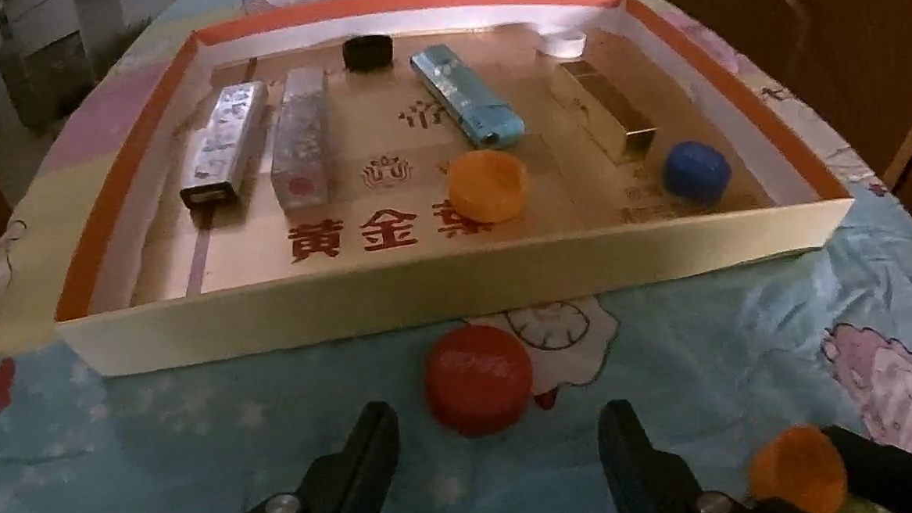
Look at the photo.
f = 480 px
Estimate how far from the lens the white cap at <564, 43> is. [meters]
~0.259 meters
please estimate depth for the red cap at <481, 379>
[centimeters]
~12.6 centimeters
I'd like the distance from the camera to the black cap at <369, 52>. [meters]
~0.242 meters
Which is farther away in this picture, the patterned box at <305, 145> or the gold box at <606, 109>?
the gold box
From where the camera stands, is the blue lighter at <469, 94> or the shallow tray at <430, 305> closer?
the shallow tray
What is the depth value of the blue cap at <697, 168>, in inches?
~7.5 inches
